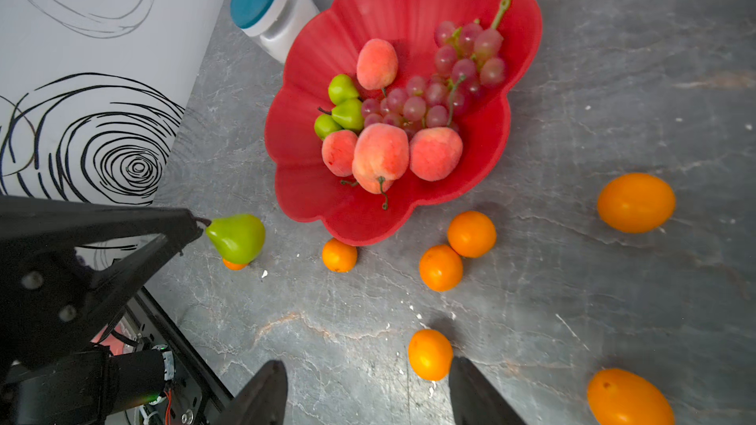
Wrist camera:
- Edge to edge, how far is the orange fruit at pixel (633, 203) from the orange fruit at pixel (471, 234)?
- ~5.7 cm
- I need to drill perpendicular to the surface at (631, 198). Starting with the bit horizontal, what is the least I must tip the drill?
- ~79°
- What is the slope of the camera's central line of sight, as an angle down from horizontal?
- ~59°
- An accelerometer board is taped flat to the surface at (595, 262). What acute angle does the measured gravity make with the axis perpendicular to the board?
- ~0°
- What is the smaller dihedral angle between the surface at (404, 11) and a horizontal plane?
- ~46°
